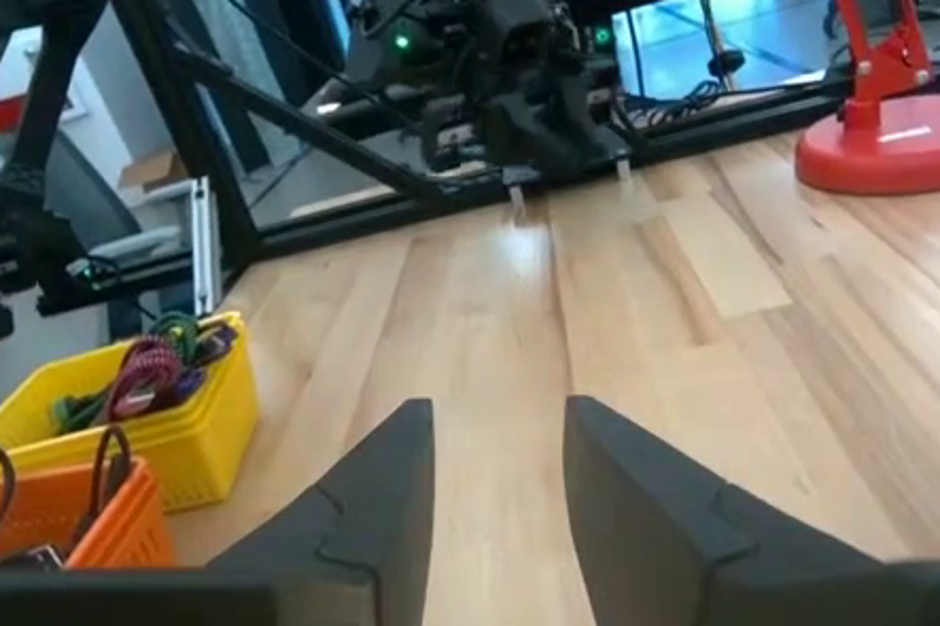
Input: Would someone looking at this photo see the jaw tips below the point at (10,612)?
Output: no
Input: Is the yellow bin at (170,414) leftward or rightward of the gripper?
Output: left
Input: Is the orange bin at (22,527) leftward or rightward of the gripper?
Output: left
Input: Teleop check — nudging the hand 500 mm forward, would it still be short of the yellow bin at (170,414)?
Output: no
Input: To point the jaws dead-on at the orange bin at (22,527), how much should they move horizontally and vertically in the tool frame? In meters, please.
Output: 0.220 left and 0.168 down
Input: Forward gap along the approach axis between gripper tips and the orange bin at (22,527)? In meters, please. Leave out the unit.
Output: 0.185
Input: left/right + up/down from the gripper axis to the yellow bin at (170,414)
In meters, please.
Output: 0.147 left and 0.118 down
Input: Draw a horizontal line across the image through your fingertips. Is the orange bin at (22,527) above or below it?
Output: below
